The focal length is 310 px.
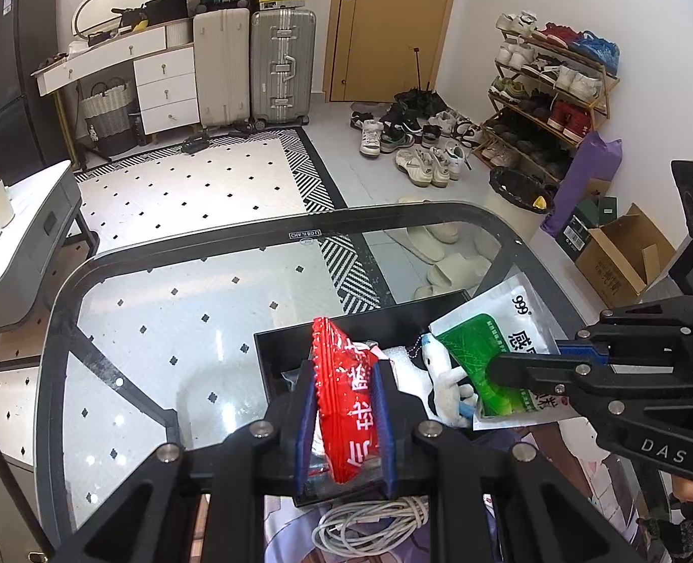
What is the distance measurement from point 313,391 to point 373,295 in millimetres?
792

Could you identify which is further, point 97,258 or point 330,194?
point 330,194

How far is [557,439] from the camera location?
0.747 ft

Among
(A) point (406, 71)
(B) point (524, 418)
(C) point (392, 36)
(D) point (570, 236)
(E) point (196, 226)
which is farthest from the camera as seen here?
(A) point (406, 71)

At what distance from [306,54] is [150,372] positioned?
5.325 ft

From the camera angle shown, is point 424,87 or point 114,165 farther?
point 424,87

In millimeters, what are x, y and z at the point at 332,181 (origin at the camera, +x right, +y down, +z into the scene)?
(-61, -424, 1264)

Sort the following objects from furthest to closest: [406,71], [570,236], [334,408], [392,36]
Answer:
[406,71] > [392,36] > [570,236] > [334,408]

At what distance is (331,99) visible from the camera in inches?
80.22

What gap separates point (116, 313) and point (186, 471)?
0.920 meters

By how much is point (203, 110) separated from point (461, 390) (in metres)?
1.799

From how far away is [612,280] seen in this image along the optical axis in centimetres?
93.6

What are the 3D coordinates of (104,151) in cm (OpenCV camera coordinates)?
(-147.9, -80.9, 133.6)

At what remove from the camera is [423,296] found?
0.872 m

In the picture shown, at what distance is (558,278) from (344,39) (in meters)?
1.991

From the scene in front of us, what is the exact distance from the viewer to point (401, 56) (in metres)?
1.856

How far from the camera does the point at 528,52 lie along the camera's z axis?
1.034 m

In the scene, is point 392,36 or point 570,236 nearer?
point 570,236

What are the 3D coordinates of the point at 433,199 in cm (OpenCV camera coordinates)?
(37.4, -35.7, 127.0)

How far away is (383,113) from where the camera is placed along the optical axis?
1.958m

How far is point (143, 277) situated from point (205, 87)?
1.142 m

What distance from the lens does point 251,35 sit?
1.163 meters

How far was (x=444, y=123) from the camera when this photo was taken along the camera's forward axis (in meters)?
1.735
